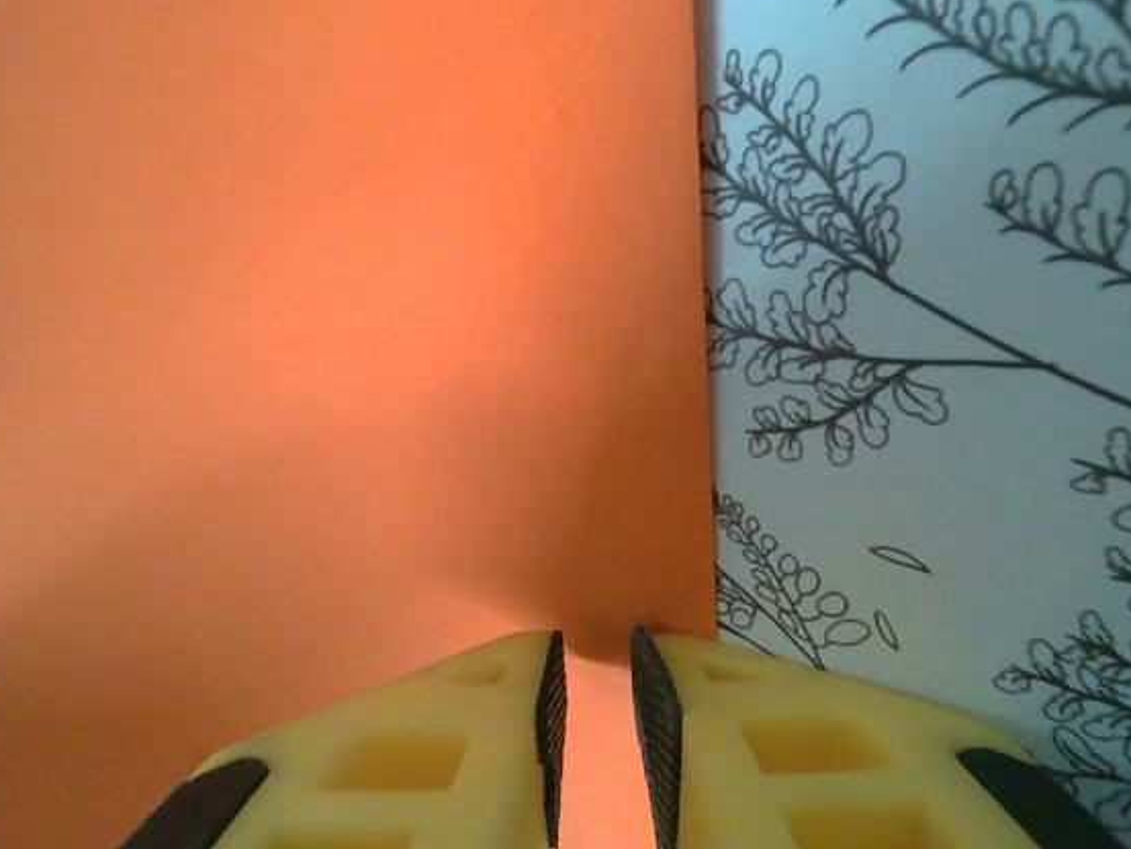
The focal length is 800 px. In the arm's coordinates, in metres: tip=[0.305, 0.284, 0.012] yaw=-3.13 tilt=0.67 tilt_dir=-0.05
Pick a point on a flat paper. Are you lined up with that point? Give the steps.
Flat paper: pixel (330, 281)
Where the gripper would land if lowered straight down: (611, 663)
Error right in the image ≈ -0.035 m
Error up in the image ≈ 0.042 m
Image right, in the arm's axes = (cos(yaw), sin(yaw)) = (cos(-3.13), sin(-3.13)) = (-1.000, -0.012)
Image up, in the arm's axes = (-sin(yaw), cos(yaw)) = (0.012, -1.000)
Move = error right × image right + error up × image up = -0.035 × (-1.000, -0.012) + 0.042 × (0.012, -1.000) = (0.036, -0.042) m
Goal = tip + move = (0.305, 0.284) + (0.036, -0.042) = (0.341, 0.242) m
Length of the move = √(0.036² + (-0.042)²) = 0.055 m
Lined up (within 0.02 m)? 0.055 ≥ 0.02, so no
